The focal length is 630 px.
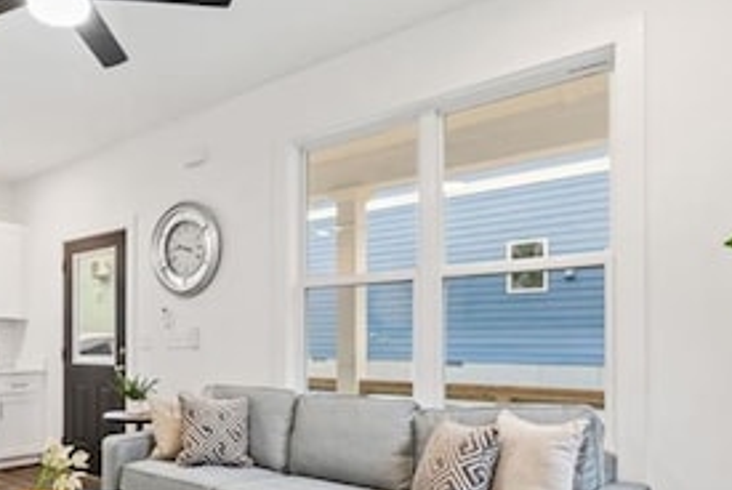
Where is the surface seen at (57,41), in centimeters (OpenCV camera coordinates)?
(-170, -113, 330)

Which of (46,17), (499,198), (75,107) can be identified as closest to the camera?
(46,17)

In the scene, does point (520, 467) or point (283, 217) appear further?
point (283, 217)

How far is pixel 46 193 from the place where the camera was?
5.49 metres

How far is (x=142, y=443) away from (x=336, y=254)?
5.33ft

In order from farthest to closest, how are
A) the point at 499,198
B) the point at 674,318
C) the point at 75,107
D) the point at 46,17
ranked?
the point at 75,107
the point at 499,198
the point at 674,318
the point at 46,17

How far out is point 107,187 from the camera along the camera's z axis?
5.00 metres

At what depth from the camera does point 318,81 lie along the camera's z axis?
400cm

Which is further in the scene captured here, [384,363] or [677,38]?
[384,363]

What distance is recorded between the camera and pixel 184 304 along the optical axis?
14.3 ft

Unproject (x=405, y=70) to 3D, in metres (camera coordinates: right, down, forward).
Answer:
(0.14, -0.90, 3.71)

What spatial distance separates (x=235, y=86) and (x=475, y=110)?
151cm

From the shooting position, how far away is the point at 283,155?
407 cm

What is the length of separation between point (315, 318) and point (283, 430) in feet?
2.69

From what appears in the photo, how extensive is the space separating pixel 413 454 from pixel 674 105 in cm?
178

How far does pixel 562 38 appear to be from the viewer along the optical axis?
10.9 ft

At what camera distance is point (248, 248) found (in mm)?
4123

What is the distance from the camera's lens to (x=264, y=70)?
13.2 feet

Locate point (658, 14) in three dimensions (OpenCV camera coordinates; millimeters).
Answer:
(1078, -895, 3161)

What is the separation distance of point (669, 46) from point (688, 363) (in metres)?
1.27

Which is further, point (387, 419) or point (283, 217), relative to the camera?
point (283, 217)

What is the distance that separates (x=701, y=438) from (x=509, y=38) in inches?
75.6

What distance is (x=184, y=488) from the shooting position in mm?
2932
